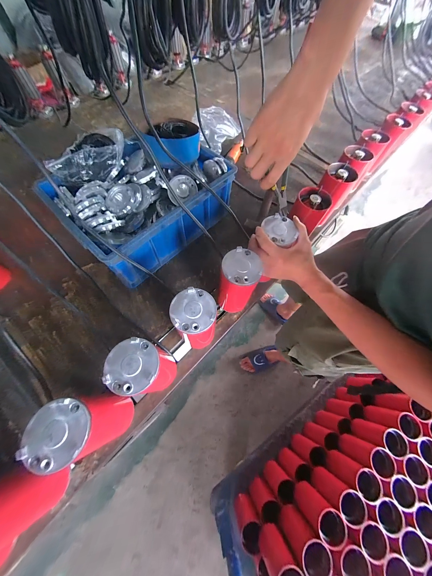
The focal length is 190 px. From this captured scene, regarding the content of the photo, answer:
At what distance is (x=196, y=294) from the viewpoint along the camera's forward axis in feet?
1.061

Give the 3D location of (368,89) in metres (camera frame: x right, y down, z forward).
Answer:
(0.879, -1.145, 1.108)

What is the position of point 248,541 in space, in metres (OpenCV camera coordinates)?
(0.103, 0.807, 0.612)

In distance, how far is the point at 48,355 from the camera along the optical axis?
16.98 inches

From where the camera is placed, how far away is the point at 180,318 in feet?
0.993

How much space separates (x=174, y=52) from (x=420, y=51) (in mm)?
1862

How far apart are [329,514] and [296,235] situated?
30.43 inches

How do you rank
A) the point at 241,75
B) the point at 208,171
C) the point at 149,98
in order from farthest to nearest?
the point at 241,75
the point at 149,98
the point at 208,171

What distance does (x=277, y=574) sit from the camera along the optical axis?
497 millimetres

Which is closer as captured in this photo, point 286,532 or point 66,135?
point 286,532

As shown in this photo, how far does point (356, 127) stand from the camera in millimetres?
836

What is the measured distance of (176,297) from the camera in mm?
317

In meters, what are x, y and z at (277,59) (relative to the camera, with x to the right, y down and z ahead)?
(0.370, -1.377, 1.158)

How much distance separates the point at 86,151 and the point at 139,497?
1475 millimetres

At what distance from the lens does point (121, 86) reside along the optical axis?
923 millimetres

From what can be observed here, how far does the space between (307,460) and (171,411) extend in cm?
74.3

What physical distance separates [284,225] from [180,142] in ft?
1.006

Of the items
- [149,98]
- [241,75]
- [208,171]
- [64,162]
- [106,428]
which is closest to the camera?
[106,428]

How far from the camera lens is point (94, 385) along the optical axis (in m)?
0.393

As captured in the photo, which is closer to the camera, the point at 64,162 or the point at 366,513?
the point at 64,162

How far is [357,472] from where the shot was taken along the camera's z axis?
0.586 metres

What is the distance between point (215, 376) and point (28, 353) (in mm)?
971

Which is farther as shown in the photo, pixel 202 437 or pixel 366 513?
pixel 202 437
